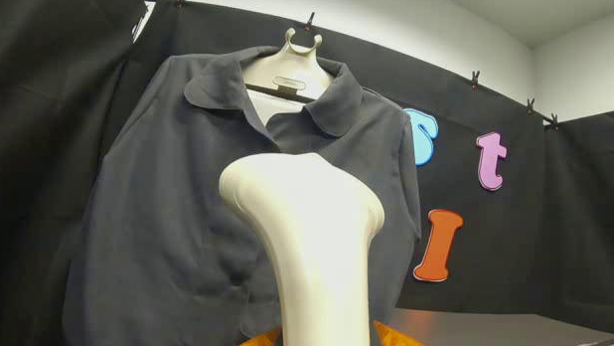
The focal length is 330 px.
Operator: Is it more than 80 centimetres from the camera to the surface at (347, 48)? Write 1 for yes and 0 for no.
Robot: 1
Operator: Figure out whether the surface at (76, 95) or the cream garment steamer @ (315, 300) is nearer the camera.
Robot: the cream garment steamer @ (315, 300)
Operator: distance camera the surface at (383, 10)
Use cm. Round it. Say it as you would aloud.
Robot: one hundred eighty-eight centimetres
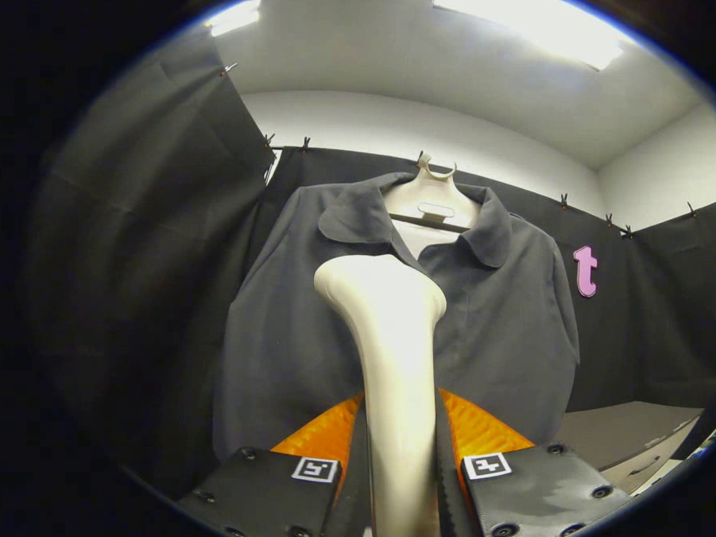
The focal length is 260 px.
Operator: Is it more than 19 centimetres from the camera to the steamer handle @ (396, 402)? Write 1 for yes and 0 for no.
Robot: 0
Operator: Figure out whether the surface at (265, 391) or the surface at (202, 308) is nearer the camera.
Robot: the surface at (265, 391)
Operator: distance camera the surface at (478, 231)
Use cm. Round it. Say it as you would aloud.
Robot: twenty-eight centimetres
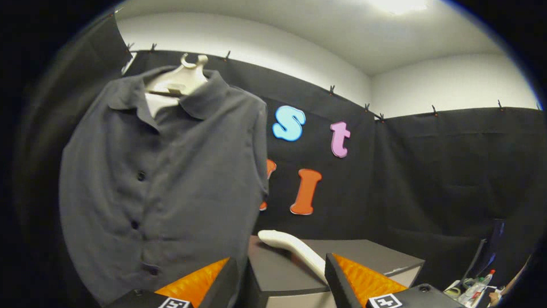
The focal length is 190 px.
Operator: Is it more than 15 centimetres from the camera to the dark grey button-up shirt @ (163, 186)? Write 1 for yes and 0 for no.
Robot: 1
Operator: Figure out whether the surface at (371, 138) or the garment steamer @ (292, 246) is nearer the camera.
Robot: the garment steamer @ (292, 246)
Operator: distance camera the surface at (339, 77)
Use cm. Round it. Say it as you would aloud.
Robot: two hundred six centimetres
